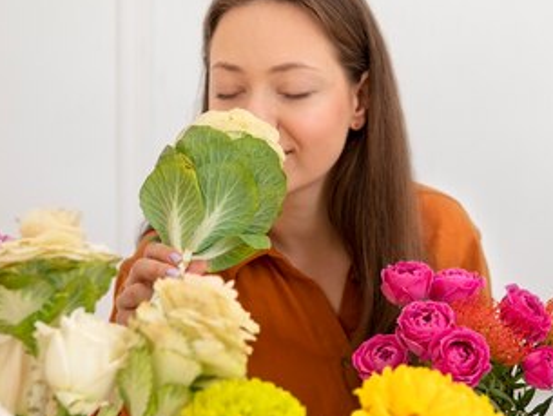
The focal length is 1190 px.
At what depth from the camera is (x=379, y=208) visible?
1393mm

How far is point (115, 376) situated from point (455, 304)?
32cm

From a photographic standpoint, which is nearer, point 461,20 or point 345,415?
point 345,415

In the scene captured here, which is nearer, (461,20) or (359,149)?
(359,149)

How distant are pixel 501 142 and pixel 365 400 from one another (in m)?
1.54

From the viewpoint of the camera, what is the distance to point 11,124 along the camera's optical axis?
5.80ft

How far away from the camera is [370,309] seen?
4.44 feet

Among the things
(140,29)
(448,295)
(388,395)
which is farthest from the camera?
(140,29)

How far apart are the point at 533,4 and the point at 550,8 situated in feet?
0.12

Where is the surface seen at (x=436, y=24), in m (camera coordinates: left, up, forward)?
(-0.26, 0.30, 1.95)

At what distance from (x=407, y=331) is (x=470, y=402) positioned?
0.69ft

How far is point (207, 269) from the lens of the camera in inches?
28.9

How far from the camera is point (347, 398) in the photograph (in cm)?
132

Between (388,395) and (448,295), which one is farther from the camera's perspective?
(448,295)

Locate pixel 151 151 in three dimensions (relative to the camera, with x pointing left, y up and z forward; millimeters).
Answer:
(190, 86, 1845)

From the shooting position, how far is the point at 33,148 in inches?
70.3

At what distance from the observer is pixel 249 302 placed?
1402mm

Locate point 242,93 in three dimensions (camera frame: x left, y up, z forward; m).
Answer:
(0.04, 0.12, 1.25)

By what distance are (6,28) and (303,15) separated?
62 cm

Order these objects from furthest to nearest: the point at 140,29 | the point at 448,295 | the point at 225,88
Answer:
the point at 140,29 → the point at 225,88 → the point at 448,295

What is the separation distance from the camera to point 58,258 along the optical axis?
54cm

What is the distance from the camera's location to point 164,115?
1838 millimetres

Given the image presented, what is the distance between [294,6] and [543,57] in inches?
33.6
